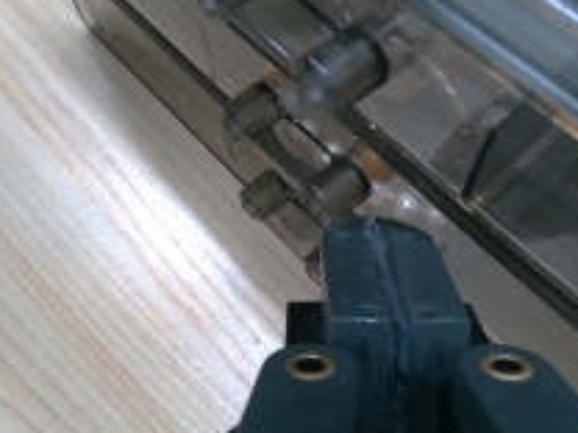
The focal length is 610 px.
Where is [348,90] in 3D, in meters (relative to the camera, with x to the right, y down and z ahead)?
(0.009, -0.018, 0.086)

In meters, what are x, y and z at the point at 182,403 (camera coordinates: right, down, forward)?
(-0.027, 0.048, 0.154)

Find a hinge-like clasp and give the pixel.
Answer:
(309, 176)

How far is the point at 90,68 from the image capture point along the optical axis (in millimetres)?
209

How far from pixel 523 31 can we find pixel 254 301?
0.372 ft

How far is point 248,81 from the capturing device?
133mm

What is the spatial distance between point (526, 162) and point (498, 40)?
15 millimetres

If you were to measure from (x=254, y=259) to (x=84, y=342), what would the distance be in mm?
51

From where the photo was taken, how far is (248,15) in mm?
94

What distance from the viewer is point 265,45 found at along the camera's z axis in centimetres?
9.3

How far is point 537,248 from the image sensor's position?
7.7cm

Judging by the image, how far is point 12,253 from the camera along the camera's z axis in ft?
0.584

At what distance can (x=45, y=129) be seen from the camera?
198mm

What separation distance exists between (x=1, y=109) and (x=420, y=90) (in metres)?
0.164

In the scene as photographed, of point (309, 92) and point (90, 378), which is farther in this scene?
point (90, 378)

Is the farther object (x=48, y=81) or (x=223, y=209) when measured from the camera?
(x=48, y=81)

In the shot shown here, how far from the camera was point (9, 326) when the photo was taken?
0.168 meters

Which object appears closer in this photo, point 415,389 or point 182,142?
point 415,389
